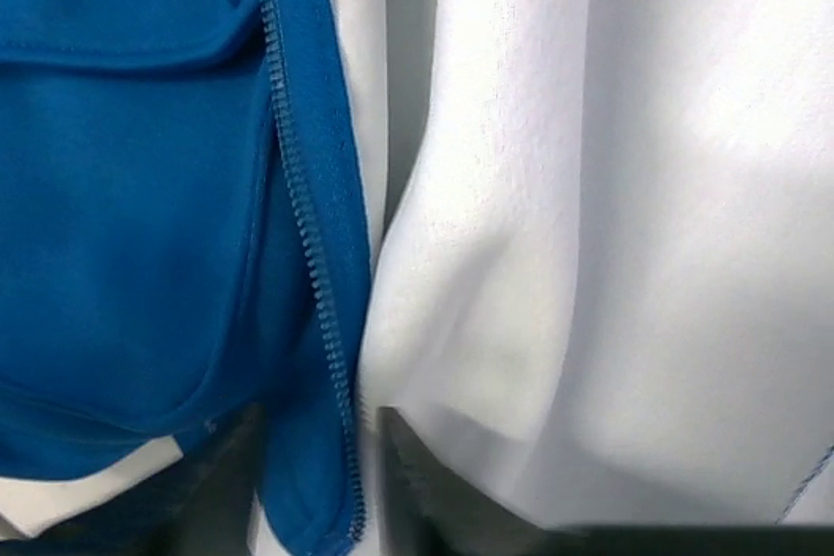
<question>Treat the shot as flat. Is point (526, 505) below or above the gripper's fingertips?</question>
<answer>below</answer>
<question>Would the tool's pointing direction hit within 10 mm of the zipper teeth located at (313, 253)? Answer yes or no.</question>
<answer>no</answer>
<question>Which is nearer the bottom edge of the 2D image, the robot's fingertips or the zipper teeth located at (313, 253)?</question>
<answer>the robot's fingertips</answer>
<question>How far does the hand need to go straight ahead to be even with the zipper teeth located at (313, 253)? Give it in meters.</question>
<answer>about 0.024 m</answer>
